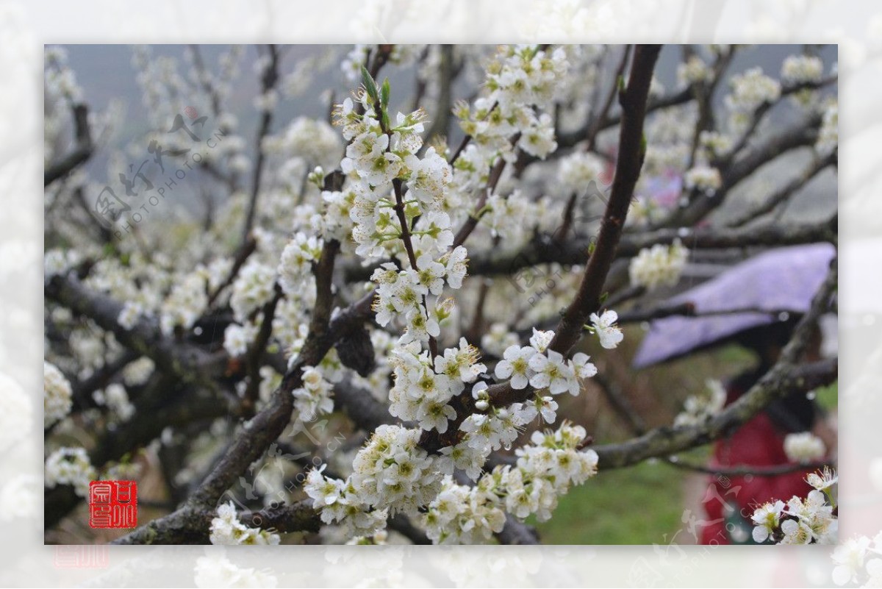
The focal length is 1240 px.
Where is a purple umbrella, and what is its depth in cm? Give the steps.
Location: (736, 295)
Opposite edges: (632, 363), (833, 252)
Apparent span = √((833 − 632)² + (363 − 252)²) = 230 px
Real span ≈ 76.1 cm
Distance = focal length × real span ÷ apparent span = 1240 × 76.1 ÷ 230 = 410.3 cm
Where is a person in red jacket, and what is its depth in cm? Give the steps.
Location: (758, 446)
Opposite edges: (729, 543), (791, 321)
Apparent span = √((791 − 729)² + (543 − 321)²) = 230 px
Real span ≈ 73.9 cm
Distance = focal length × real span ÷ apparent span = 1240 × 73.9 ÷ 230 = 398.4 cm
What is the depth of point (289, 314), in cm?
303.9
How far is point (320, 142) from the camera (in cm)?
384.5
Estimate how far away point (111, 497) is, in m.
3.48
